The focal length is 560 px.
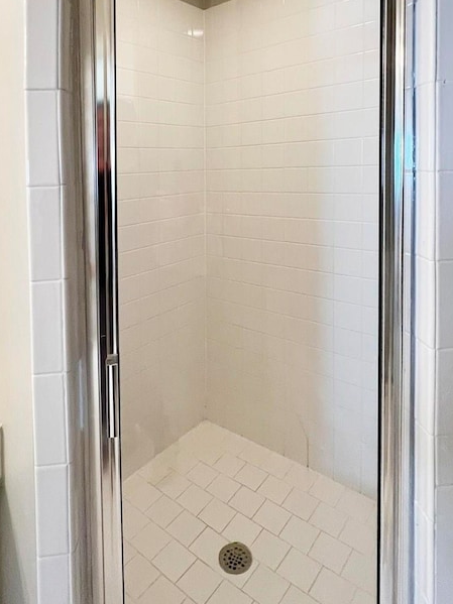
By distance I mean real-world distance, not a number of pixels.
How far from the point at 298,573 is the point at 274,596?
0.27 ft

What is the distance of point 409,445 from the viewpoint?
1.04 metres

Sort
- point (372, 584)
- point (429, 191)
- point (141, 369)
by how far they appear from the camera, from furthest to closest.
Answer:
point (141, 369), point (372, 584), point (429, 191)

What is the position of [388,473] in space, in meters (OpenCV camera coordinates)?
(0.32, 0.33, 1.08)

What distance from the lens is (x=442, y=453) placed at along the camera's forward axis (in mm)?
956

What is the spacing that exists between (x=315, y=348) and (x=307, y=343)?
3cm

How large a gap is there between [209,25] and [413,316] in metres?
0.96

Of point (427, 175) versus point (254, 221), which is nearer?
point (427, 175)

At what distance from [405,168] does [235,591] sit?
1093 millimetres

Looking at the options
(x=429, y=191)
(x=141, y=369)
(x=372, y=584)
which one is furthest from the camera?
(x=141, y=369)

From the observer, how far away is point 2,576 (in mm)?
1090

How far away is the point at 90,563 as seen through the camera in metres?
1.06

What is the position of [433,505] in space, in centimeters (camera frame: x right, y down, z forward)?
(36, 35, 96)

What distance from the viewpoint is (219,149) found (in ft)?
4.92

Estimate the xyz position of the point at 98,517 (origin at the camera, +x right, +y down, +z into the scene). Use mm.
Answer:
(-245, 413, 1063)

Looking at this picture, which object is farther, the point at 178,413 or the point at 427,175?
the point at 178,413

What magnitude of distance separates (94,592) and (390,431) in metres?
0.65

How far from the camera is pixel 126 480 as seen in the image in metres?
1.20

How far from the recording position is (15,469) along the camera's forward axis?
1036mm

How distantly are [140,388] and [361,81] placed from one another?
90 centimetres

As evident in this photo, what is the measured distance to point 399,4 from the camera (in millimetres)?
1006

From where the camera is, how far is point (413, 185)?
1016 millimetres
